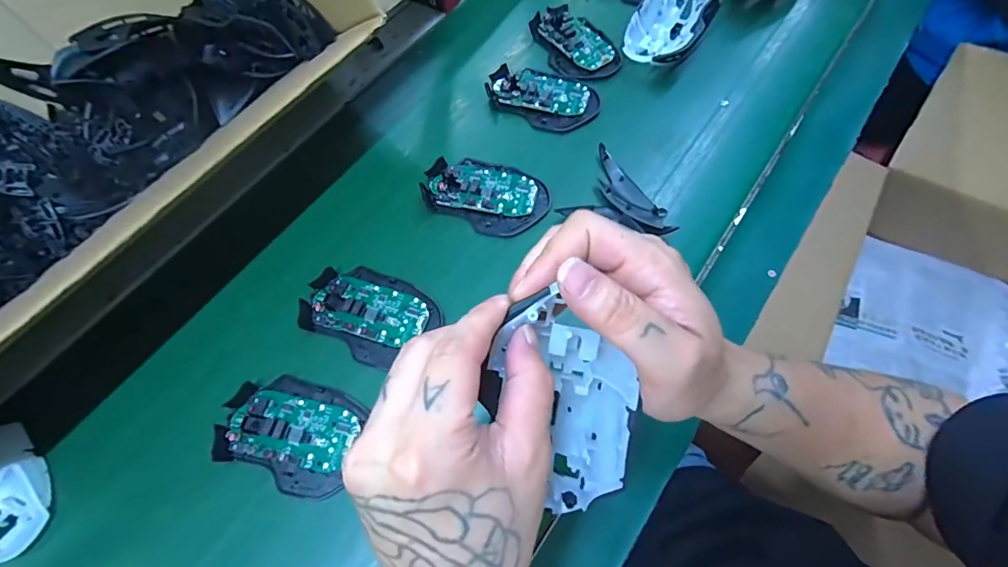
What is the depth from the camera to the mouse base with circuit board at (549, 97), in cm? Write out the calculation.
Edges: (484, 85), (598, 114)
Physical size across the view ≈ 12.3 cm
Size in pixels = sqrt((598 - 484)^2 + (114 - 85)^2) = 118 px
Focal length ≈ 440 px
Depth = focal length * physical size / size in pixels = 440 * 12.3 / 118 = 45.9 cm
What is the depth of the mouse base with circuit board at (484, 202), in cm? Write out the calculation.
Edges: (419, 184), (549, 211)
Physical size across the view ≈ 12.5 cm
Size in pixels = sqrt((549 - 419)^2 + (211 - 184)^2) = 133 px
Depth = focal length * physical size / size in pixels = 440 * 12.5 / 133 = 41.4 cm
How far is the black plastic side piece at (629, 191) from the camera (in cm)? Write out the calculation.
Edges: (598, 146), (677, 229)
Physical size across the view ≈ 10.5 cm
Size in pixels = sqrt((677 - 598)^2 + (229 - 146)^2) = 115 px
Depth = focal length * physical size / size in pixels = 440 * 10.5 / 115 = 40.2 cm
